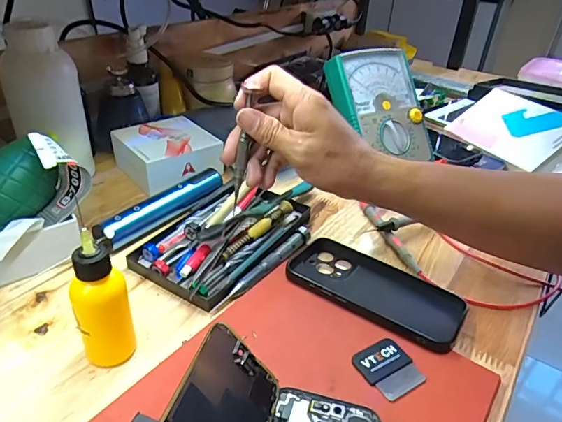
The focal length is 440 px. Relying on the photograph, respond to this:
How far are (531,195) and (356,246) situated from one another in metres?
0.169

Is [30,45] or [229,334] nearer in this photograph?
[229,334]

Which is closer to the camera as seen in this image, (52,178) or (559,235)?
(559,235)

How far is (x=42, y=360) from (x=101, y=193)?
0.233 metres

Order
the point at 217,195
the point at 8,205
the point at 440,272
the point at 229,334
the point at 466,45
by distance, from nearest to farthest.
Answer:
the point at 229,334, the point at 8,205, the point at 440,272, the point at 217,195, the point at 466,45

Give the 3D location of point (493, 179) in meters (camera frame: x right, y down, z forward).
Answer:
(0.167, -0.024, 0.343)

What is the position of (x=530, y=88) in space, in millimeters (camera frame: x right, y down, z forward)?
(415, -204, 727)

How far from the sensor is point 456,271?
16.76 inches

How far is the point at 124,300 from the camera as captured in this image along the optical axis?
0.294m

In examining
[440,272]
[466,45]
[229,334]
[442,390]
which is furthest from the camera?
[466,45]

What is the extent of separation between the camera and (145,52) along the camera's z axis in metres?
0.593

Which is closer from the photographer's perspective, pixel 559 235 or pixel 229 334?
pixel 229 334

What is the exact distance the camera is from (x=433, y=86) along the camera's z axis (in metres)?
0.867

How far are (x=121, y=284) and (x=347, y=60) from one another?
14.31 inches

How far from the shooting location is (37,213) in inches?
15.75

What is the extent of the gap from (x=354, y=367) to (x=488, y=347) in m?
0.116

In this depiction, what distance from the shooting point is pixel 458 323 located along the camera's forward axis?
14.06 inches

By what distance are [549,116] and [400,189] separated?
40.1 cm

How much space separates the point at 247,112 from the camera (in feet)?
1.140

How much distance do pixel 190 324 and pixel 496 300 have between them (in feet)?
0.877

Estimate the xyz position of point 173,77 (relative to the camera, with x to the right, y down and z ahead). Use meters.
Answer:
(-0.158, -0.197, 0.643)

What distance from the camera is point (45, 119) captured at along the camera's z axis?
0.472 m

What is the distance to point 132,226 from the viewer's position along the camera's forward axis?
0.423m
